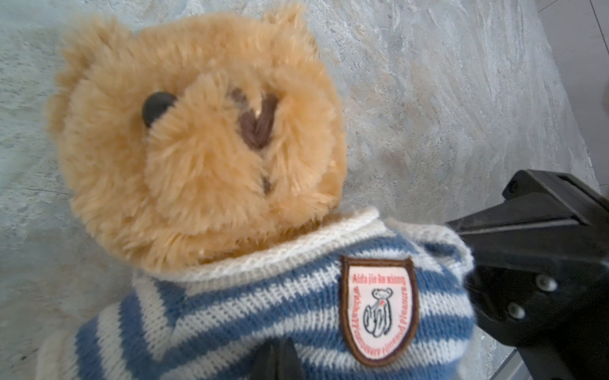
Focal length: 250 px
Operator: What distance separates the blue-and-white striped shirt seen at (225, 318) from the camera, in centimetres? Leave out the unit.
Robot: 7.6
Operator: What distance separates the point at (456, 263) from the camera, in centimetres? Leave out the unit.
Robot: 11.2
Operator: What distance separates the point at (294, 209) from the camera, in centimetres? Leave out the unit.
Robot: 8.8
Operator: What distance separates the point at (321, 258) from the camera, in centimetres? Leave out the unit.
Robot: 8.8
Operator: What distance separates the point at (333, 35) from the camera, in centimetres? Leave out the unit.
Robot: 24.2
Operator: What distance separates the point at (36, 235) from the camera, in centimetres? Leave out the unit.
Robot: 10.6
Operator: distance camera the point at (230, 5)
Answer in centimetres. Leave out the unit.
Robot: 19.1
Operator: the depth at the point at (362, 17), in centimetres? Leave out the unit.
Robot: 26.9
